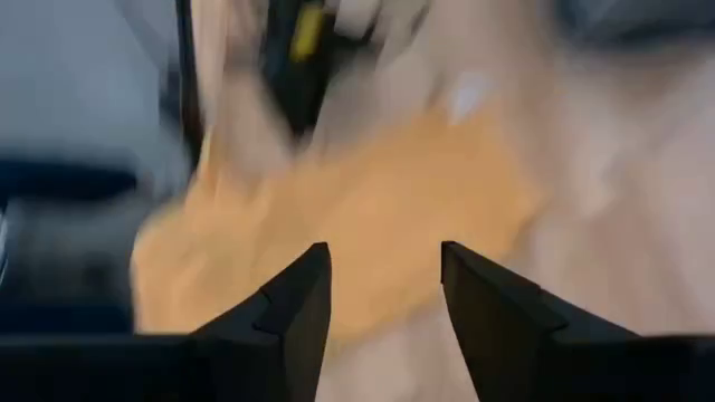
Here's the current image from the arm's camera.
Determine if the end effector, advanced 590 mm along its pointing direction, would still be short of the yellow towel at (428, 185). nope
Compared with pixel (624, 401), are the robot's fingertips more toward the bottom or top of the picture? top
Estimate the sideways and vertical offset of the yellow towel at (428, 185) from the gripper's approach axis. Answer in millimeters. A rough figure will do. right by 71 mm and down by 71 mm
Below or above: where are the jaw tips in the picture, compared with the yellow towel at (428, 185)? below
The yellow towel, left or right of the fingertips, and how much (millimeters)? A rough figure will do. right by 71 mm
